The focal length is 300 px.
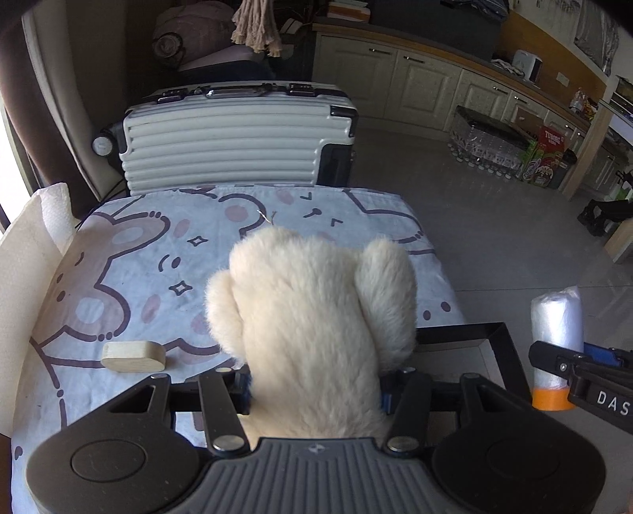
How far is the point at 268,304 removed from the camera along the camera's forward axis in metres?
0.109

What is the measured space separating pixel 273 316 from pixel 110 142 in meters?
0.580

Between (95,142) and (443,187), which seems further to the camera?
(443,187)

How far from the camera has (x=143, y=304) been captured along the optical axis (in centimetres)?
38.0

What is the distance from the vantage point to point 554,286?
0.770 metres

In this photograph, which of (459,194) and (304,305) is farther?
(459,194)

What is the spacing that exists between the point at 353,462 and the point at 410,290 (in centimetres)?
7.9

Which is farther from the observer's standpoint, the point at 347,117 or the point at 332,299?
the point at 347,117

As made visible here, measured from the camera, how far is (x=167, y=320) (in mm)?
370

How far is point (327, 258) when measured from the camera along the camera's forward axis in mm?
115

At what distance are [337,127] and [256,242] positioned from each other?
0.471m

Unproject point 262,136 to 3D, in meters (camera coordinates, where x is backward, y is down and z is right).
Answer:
(-0.493, -0.284, -0.099)

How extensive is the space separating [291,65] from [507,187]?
3.742 feet

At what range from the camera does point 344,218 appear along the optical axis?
54.2cm

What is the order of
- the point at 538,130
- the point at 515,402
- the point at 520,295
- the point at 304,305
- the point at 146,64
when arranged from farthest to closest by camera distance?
the point at 538,130 → the point at 520,295 → the point at 146,64 → the point at 304,305 → the point at 515,402

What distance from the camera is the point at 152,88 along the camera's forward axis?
0.559m

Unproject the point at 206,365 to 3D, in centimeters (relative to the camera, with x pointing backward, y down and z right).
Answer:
(-33.9, 9.6, -13.5)

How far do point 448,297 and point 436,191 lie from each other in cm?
70.1

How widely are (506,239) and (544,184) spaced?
2.923ft

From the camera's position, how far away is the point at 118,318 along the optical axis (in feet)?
1.188

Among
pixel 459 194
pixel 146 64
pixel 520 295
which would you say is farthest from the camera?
pixel 459 194

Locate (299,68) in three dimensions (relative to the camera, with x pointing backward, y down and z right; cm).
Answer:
(-101.4, -94.8, -6.9)

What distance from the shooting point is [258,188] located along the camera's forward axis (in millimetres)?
555
